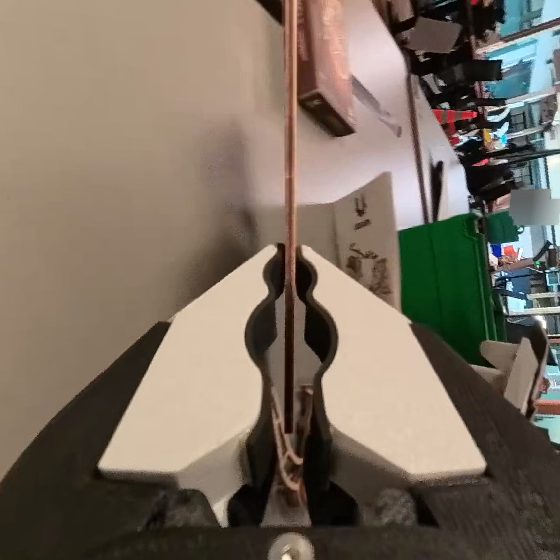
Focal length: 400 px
Relative to the camera, the point at (50,157) sits at a depth of 13.7 cm.
Along the camera's viewing axis, the point at (57,202) is 13.7 cm out.
As for the point at (146,426) and the point at (96,125), the farther away is the point at (96,125).
Of the point at (475,50) and the point at (134,414), nearest the camera position is the point at (134,414).
As the crow flies, the point at (57,202) to the point at (152,400) is 9.2 cm.
